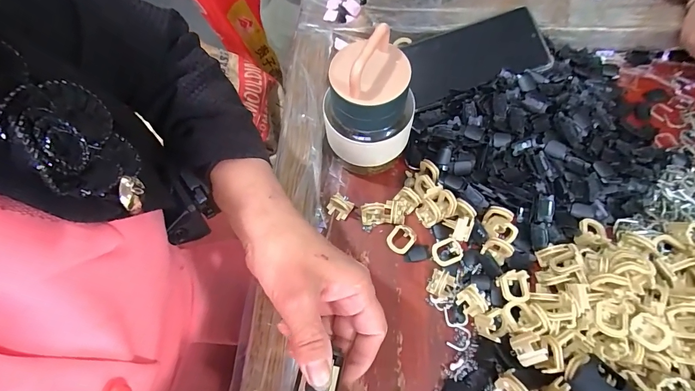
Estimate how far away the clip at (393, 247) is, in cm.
30.7
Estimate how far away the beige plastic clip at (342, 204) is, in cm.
31.7
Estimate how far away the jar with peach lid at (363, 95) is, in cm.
27.8
